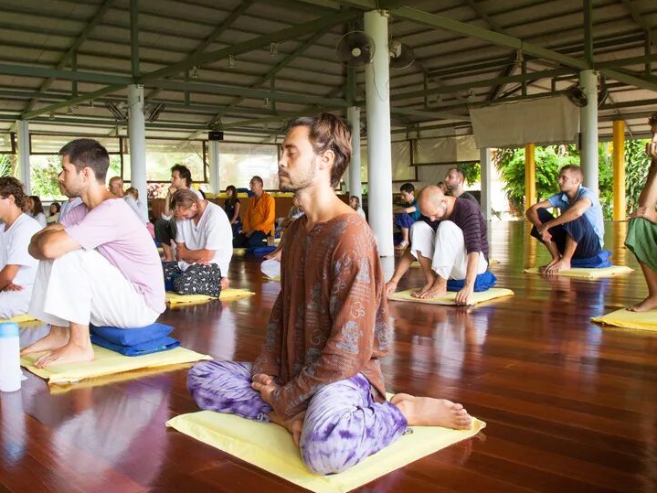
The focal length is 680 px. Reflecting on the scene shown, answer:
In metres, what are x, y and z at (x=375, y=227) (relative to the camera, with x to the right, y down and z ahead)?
(0.51, -0.21, 7.70)

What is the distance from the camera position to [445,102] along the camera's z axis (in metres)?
16.5

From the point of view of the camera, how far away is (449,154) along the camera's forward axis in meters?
18.2

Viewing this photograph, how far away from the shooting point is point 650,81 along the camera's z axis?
1300 centimetres

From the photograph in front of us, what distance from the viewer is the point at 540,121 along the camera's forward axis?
1381 centimetres

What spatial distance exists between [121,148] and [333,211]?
15.3 metres

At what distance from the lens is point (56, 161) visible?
53.1 feet

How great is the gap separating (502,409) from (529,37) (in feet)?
37.5

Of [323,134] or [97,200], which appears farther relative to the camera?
[97,200]

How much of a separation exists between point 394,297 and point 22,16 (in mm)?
8231

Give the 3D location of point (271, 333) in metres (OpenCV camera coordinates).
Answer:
(-0.17, 0.25, 2.00)

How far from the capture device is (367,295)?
1734 mm

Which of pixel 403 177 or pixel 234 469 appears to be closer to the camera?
pixel 234 469

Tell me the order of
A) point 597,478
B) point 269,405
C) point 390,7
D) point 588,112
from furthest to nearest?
point 588,112
point 390,7
point 269,405
point 597,478

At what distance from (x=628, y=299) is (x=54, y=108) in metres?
11.3

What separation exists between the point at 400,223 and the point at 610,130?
9.92 metres

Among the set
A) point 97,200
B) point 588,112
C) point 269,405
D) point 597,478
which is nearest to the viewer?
point 597,478

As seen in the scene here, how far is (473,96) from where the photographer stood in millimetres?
15900

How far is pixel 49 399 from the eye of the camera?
238 cm

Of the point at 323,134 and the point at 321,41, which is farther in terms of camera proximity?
the point at 321,41

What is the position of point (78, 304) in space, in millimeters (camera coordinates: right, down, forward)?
(-1020, 235, 2719)

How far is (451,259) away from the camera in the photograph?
4511 mm

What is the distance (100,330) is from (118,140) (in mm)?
13875
